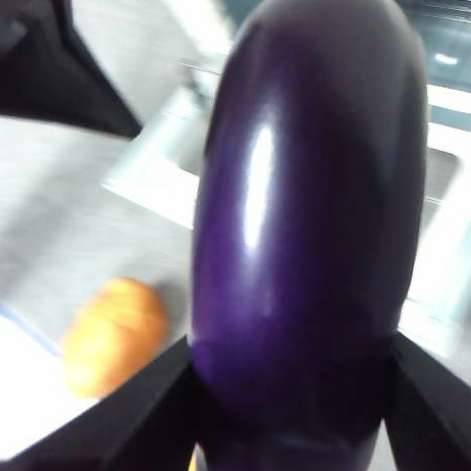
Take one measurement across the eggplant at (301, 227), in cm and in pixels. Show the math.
Physical size ≈ 4.3 cm
Edges: (196, 218), (417, 238)
Size in the image = √((417 - 196)² + (238 - 218)²) = 222 px
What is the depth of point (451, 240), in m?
0.332
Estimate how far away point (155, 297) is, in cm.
36.4
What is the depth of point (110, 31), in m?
0.575
